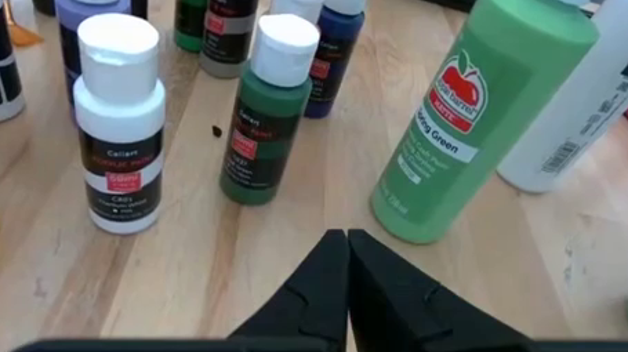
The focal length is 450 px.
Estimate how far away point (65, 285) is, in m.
0.190
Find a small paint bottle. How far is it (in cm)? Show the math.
Location: (275, 83)
Opposite edges: (236, 99), (299, 119)
Size in pixels = √((299 − 236)² + (119 − 99)²) = 66 px
Actual size ≈ 3.0 cm
Distance from the camera = focal length × actual size / size in pixels = 450 × 3.0 / 66 = 20.5 cm
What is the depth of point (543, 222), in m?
0.298
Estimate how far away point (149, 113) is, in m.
0.170
